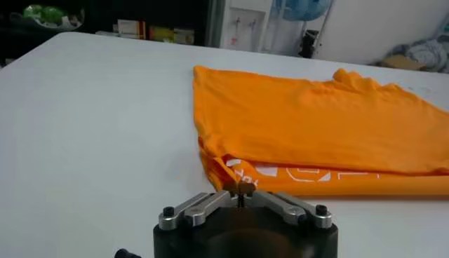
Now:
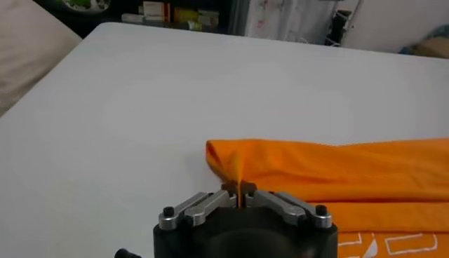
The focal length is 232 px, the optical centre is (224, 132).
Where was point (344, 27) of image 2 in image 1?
[313, 45]
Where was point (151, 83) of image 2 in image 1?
[106, 88]
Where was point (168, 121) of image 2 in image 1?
[119, 123]
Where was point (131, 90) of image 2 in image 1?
[84, 94]
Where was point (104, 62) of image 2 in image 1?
[58, 68]
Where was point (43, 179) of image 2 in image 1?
out of view
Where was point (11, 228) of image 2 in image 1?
out of view
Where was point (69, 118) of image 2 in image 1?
[6, 121]
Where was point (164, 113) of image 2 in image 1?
[116, 116]
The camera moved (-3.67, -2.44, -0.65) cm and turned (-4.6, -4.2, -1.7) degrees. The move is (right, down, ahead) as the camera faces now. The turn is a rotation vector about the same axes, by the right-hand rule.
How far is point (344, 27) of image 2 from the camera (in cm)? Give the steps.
Same point in image 1: (313, 45)
Lens distortion: small
Corrected for the turn = (313, 45) rotated by (4.6, 4.2, 1.7) degrees = (340, 23)
Shift in x = 340 − 344 = -4 px, too small to triangulate
Depth ≈ 158.2 cm
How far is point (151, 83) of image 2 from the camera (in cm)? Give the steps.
Same point in image 1: (106, 88)
Lens distortion: small
Corrected for the turn = (106, 88) rotated by (4.6, 4.2, 1.7) degrees = (126, 67)
Shift in x = 126 − 151 = -25 px
Pixels from centre = 126 − 224 = -98 px
Depth = (focal length × move right − pixels from centre × move ahead) ÷ shift = (232 × (-3.67) − (-98) × (-0.65)) ÷ (-25) = (-851.44 − 63.7) ÷ (-25) = -915.14 ÷ (-25) = 36.6 cm
